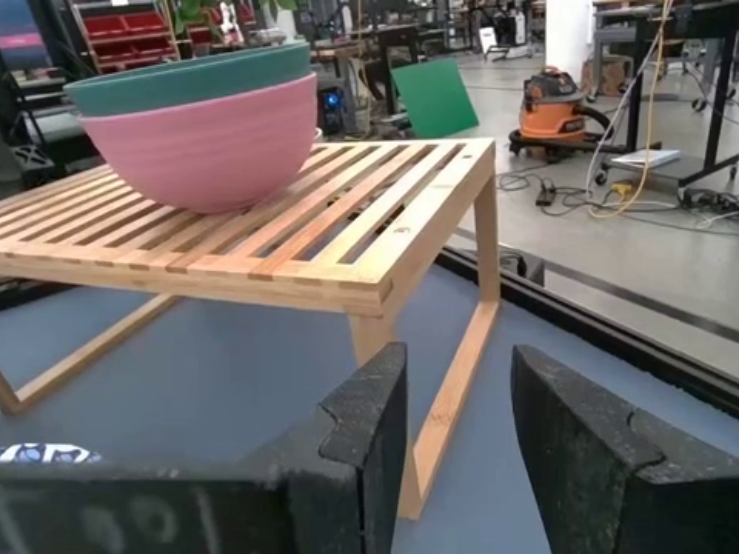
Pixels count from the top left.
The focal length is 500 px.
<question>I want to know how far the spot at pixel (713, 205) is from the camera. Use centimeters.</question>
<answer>That's 227.8 cm.</answer>
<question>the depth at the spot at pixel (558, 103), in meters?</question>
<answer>Somewhere near 2.838 m.</answer>
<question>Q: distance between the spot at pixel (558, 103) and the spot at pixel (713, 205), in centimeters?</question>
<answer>Around 104.6 cm.</answer>
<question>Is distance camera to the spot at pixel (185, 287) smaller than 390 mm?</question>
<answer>Yes</answer>
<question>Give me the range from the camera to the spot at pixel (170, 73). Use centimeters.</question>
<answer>That's 27.9 cm.</answer>
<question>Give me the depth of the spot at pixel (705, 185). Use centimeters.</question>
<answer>It's roughly 244.1 cm from the lens.</answer>
